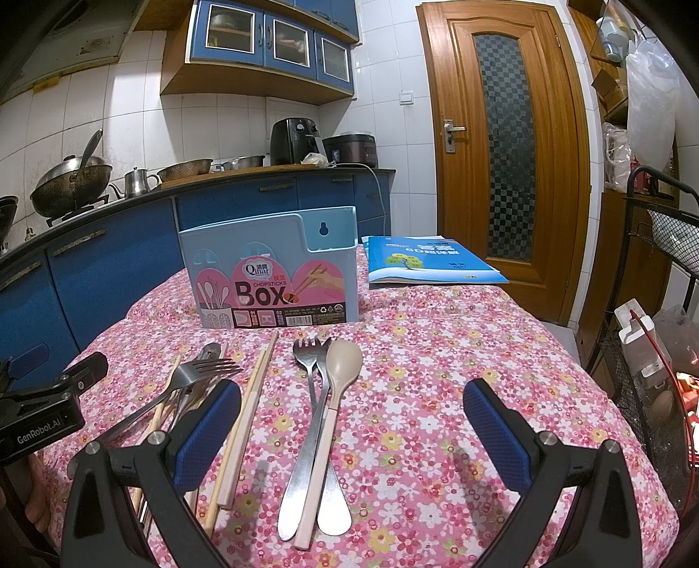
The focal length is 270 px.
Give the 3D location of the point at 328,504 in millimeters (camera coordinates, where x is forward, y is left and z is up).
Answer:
(98, 11, -106)

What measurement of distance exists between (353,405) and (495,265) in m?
1.381

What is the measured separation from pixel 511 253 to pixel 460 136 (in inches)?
25.85

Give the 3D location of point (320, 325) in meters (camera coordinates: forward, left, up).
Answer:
(0.271, 0.030, -0.042)

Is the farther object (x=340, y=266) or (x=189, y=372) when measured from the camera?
(x=340, y=266)

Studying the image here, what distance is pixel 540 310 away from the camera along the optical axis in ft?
4.024

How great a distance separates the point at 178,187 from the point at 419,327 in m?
0.671

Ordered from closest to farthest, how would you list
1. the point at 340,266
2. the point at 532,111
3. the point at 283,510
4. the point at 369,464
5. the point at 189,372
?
the point at 283,510 → the point at 369,464 → the point at 189,372 → the point at 340,266 → the point at 532,111

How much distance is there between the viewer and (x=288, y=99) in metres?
1.356

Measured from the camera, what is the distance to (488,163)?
1.122 meters

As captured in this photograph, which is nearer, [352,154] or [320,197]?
[320,197]

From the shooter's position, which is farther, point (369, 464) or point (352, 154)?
point (352, 154)

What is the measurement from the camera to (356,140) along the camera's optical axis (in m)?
1.318

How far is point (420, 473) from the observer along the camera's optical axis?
0.361 ft

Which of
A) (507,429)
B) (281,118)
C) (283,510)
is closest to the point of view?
(507,429)

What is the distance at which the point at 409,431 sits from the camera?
0.456 feet

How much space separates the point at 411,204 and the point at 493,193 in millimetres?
505

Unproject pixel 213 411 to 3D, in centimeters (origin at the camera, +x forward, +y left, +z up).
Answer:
(7.8, 4.8, -4.4)

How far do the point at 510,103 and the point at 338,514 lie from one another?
156.0cm

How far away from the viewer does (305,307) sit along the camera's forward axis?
26.3cm

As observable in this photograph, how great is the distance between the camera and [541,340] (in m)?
0.200

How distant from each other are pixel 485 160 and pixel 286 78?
106.4cm

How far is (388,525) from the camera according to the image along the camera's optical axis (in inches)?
3.34
